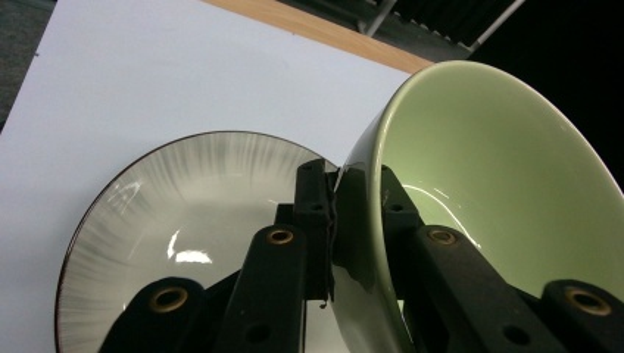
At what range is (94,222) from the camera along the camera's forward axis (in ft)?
0.468

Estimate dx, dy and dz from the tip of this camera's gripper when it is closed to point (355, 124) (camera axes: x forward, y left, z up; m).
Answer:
(0.206, -0.034, 0.060)

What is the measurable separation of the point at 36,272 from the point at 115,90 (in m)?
0.124

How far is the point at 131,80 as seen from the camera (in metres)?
0.226

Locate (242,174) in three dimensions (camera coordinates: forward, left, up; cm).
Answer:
(21.2, 4.6, 0.2)

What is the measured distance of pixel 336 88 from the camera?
0.339m

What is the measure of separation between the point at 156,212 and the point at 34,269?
0.185 feet

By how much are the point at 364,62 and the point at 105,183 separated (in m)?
0.322

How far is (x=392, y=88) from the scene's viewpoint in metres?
0.396

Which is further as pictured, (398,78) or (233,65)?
(398,78)

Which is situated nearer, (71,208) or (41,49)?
(71,208)

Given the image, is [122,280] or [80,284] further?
[122,280]

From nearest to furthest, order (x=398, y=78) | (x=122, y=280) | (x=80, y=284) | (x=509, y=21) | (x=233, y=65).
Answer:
(x=80, y=284)
(x=122, y=280)
(x=233, y=65)
(x=398, y=78)
(x=509, y=21)

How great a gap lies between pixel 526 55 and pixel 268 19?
1306 mm

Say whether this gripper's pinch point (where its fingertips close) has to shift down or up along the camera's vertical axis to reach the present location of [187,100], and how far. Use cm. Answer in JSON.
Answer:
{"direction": "up", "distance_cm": 6.5}

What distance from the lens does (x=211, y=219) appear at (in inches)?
7.63

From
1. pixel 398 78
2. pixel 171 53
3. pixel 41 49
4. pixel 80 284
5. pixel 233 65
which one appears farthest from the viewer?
pixel 398 78

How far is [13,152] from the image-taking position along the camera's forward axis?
0.167 meters

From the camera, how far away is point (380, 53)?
18.90 inches

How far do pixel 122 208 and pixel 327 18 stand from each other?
186.7 centimetres

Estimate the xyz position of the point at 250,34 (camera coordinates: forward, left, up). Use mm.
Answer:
(321, 62, 144)

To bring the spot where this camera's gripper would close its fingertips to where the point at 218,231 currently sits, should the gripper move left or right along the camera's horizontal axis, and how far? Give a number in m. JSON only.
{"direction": "left", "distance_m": 0.066}

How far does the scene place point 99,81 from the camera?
0.213m

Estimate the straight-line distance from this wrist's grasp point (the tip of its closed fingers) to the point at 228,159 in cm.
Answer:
11.3

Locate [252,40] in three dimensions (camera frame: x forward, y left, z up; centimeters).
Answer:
(31.7, 6.0, 13.6)

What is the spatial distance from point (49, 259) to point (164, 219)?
52 mm

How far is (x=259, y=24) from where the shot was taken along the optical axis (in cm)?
33.8
